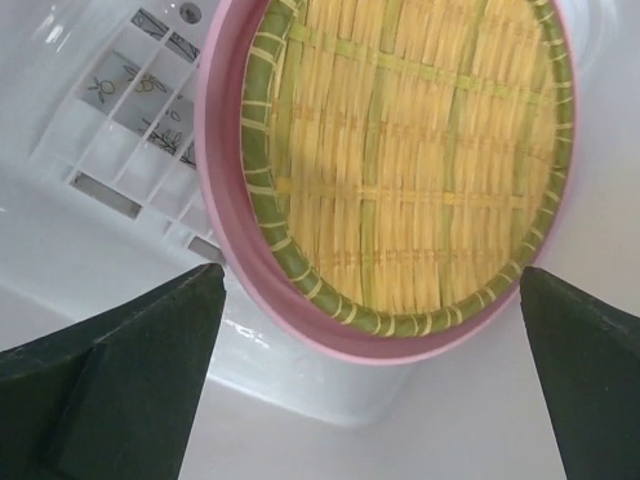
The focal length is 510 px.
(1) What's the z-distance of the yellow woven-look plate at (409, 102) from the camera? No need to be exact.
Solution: Looks like 8 inches.
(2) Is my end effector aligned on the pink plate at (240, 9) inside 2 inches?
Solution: No
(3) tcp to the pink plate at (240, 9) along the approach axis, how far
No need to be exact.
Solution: 3 inches in the pointing direction.
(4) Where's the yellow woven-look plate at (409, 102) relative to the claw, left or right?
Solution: Right.
